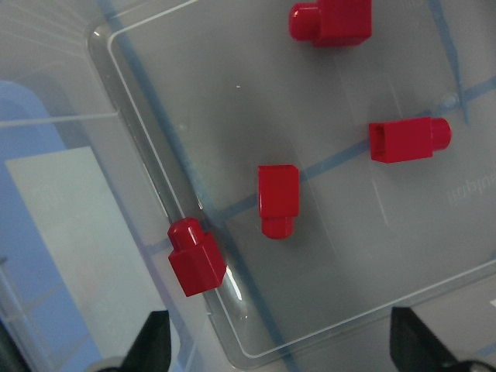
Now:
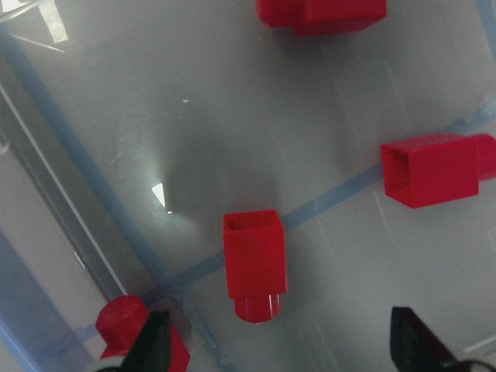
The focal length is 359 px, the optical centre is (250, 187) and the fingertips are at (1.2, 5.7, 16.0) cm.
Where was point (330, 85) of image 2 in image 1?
[337, 82]
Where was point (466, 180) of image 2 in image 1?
[423, 146]
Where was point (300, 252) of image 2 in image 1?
[309, 198]
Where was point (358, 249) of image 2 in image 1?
[352, 199]
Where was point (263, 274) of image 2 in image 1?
[283, 201]
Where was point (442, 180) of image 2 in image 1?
[407, 145]
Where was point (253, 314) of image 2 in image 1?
[274, 232]
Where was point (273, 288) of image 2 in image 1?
[289, 212]
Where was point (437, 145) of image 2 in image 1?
[403, 121]
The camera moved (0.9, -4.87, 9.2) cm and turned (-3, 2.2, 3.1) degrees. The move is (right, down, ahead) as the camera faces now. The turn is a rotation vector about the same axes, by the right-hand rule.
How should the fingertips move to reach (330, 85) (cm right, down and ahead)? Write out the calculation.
In image 1: (337, 82)
Lens distortion: small
Corrected for the turn = (337, 82) rotated by (3, -2.2, -3.1) degrees = (318, 58)
Disparity in y = 58 - 85 = -27 px
Pixels from centre = 58 - 187 = -129 px
Depth = (focal length × move down - pixels from centre × move ahead) / disparity = (359 × (-4.87) - (-129) × 9.2) / (-27) = (-1748.33 - (-1186.8)) / (-27) = -561.53 / (-27) = 20.8 cm
Right of the camera = (x - centre x) × depth / focal length = (330 - 250) × 20.8 / 359 = 4.6 cm
Down from the camera = (y - centre y) × depth / focal length = (85 - 187) × 20.8 / 359 = -5.9 cm
From the fingertips = (right, down, depth) - fingertips = (4.6, -5.9, 20.8) - (1.2, 5.7, 16.0) = (3.4, -11.6, 4.8) cm
Between the fingers? no
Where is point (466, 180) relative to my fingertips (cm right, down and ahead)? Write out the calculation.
In image 1: (423, 146)
Lens distortion: small
Corrected for the turn = (423, 146) rotated by (3, -2.2, -3.1) degrees = (405, 119)
Disparity in x = 405 - 466 = -61 px
Pixels from centre = 405 - 250 = 155 px
Depth = (focal length × move right - pixels from centre × move ahead) / disparity = (359 × 0.9 - 155 × 9.2) / (-61) = (323.1 - 1426) / (-61) = -1102.9 / (-61) = 18.1 cm
Right of the camera = (x - centre x) × depth / focal length = (466 - 250) × 18.1 / 359 = 10.9 cm
Down from the camera = (y - centre y) × depth / focal length = (180 - 187) × 18.1 / 359 = -0.4 cm
From the fingertips = (right, down, depth) - fingertips = (10.9, -0.4, 18.1) - (1.2, 5.7, 16.0) = (9.7, -6.1, 2.1) cm
Between the fingers? no
